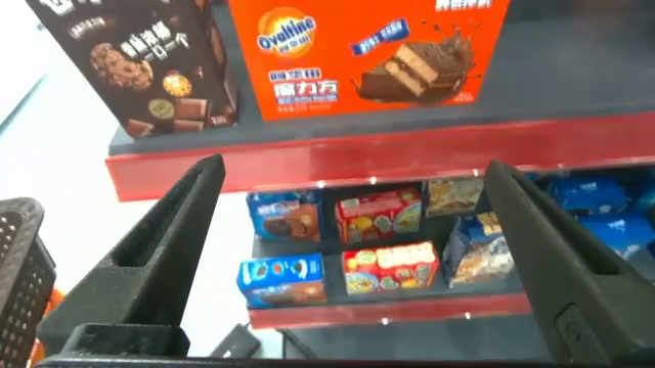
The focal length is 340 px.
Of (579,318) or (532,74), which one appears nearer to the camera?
(579,318)

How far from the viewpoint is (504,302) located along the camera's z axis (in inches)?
22.24

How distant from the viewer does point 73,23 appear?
7.66 inches

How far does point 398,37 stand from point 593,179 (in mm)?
514

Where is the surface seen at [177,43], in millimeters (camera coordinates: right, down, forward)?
(-97, -93, 212)

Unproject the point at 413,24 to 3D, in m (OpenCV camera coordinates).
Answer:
(0.053, -0.105, 0.213)

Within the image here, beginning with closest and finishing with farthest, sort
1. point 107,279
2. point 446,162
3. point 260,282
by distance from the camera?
point 107,279 < point 446,162 < point 260,282

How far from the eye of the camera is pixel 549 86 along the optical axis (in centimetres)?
27.1

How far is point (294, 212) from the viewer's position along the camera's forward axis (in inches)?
24.31

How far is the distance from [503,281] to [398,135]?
433mm

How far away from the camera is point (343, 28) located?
212 millimetres

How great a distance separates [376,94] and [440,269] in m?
0.428

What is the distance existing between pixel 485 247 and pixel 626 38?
0.934ft

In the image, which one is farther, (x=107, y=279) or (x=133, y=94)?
(x=133, y=94)

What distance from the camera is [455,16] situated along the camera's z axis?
0.210 meters

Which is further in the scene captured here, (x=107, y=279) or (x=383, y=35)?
(x=383, y=35)

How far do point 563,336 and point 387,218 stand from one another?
0.529m

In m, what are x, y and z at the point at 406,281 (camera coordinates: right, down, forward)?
(0.128, 0.155, 0.560)

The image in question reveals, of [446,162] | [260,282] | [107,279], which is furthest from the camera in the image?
[260,282]

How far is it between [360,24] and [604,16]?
0.286m

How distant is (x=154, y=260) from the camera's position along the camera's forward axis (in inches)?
3.14

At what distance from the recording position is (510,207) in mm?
109

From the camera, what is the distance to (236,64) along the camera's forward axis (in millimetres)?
296
